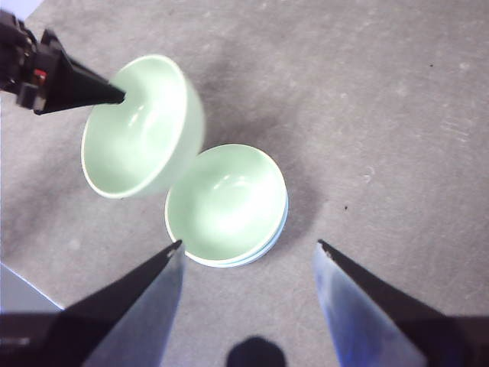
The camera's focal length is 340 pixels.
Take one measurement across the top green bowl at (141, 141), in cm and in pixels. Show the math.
True size ~ 14.3 cm
Edge pixels: (104, 195), (182, 73)
Size in the image = sqrt((182 - 104)**2 + (195 - 73)**2) = 145 px
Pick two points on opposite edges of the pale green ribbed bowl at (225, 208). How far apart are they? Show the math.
True size ~ 14.0 cm
Edge pixels: (187, 254), (268, 156)
Size in the image = sqrt((268 - 187)**2 + (254 - 156)**2) = 127 px
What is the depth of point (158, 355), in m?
0.10
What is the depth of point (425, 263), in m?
0.36
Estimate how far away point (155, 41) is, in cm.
62.3
